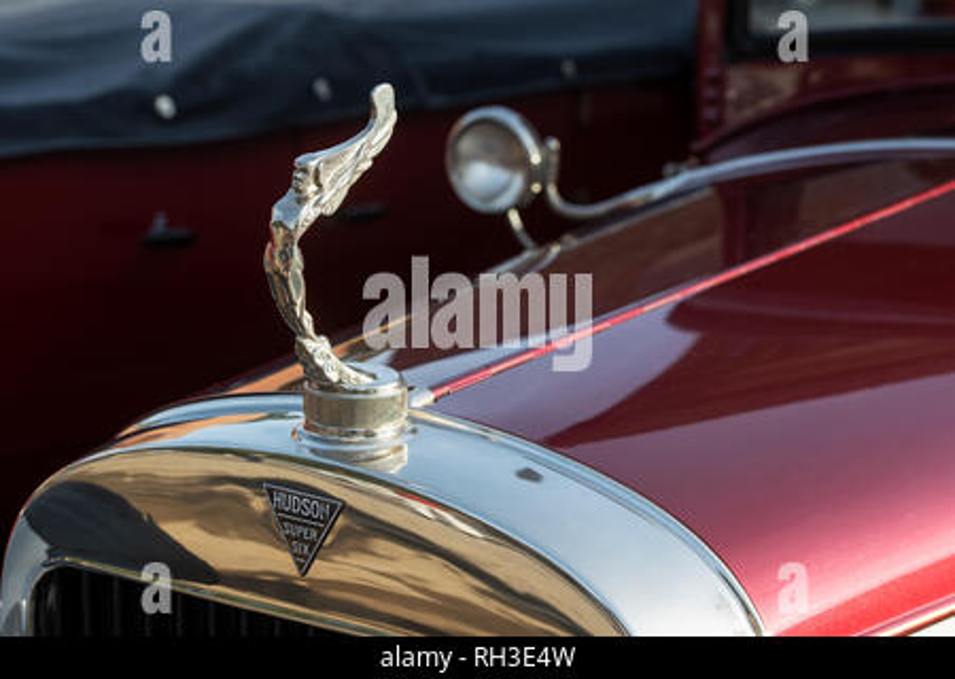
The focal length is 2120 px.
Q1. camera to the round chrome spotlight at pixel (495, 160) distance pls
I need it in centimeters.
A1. Looks like 222.0 centimeters.

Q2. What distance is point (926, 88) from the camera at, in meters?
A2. Looks like 2.279 meters.

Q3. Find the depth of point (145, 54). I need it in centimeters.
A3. Somewhere near 270.3 centimeters.

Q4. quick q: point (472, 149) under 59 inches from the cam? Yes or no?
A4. no

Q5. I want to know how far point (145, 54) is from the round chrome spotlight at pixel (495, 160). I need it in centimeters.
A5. Straight line: 67.8 centimeters.

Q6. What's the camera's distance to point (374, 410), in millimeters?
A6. Estimated at 1590 millimeters.

